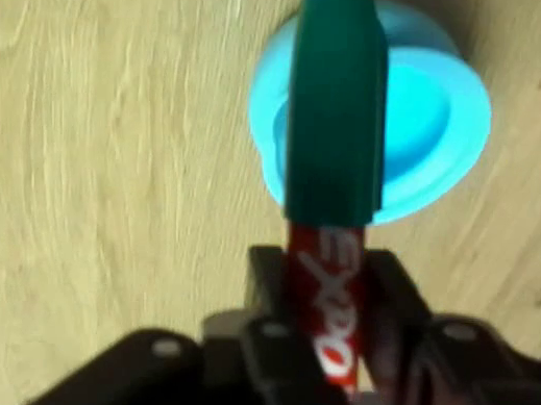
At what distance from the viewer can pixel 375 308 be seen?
154mm

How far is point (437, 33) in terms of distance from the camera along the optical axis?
1.127 ft

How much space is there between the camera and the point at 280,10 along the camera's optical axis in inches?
14.98

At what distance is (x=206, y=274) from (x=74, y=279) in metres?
0.086

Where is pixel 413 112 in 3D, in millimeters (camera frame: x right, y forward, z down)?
(64, 365, -41)

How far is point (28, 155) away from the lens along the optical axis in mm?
402

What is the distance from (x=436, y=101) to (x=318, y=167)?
8.18 inches

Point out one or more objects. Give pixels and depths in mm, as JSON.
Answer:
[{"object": "pot", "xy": [462, 117], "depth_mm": 343}, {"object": "marker", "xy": [337, 111], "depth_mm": 154}]

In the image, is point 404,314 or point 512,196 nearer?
point 404,314

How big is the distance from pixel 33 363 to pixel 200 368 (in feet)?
1.474

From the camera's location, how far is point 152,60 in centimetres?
38.2

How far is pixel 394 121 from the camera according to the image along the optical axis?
1.236ft

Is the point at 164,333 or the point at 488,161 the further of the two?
the point at 488,161

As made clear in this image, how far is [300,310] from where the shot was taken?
158 mm

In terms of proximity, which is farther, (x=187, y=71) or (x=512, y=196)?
(x=512, y=196)

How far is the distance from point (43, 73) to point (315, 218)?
0.257 metres

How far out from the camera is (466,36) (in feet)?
1.363

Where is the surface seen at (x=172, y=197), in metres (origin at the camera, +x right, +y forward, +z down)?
(-0.058, 0.446, -0.003)
